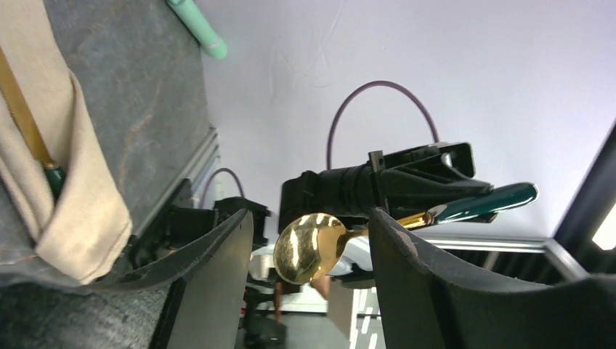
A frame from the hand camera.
| camera-nearest of point (432, 39) and point (411, 305) | point (411, 305) |
| point (27, 252) camera depth | 9.6 inches |
| straight-line distance point (266, 30) to point (158, 110) | 11.7 inches |
| point (398, 325) range from camera | 3.8 inches |
| point (158, 110) z-depth | 17.6 inches |
| point (432, 39) to point (398, 325) dist | 26.1 inches |
| point-to-point distance point (27, 252)–point (100, 163) | 3.5 inches |
